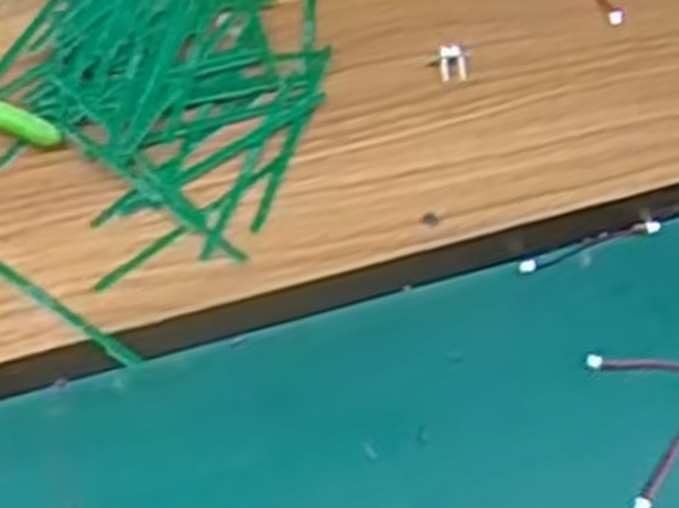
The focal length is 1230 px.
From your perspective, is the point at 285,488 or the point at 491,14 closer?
the point at 285,488

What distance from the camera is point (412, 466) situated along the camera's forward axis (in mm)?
417

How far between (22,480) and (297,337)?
10.4 cm

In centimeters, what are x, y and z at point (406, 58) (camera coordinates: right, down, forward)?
(2.6, -7.6, 47.8)

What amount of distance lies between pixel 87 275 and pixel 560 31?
0.21 metres

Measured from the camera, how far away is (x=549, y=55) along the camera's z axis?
483mm

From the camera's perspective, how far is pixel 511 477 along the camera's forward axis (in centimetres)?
41.7

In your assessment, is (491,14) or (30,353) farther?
(491,14)

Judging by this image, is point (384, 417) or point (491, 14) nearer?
point (384, 417)

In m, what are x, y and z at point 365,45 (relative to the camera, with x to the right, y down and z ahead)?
(0.010, -0.081, 0.476)

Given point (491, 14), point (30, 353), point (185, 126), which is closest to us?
point (30, 353)

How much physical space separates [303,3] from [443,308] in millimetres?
135

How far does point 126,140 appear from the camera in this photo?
43.7 centimetres

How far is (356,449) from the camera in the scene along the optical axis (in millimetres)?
419

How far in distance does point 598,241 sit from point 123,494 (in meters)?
0.20

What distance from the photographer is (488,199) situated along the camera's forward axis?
1.458ft

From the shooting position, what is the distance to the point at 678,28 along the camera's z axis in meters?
0.49

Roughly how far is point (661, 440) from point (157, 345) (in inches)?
6.88

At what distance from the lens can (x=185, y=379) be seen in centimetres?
42.7

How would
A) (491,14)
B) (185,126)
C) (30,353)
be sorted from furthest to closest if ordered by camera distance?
1. (491,14)
2. (185,126)
3. (30,353)

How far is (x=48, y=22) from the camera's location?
47.0cm

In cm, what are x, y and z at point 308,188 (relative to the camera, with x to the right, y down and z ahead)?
(-1.1, -2.4, 44.3)
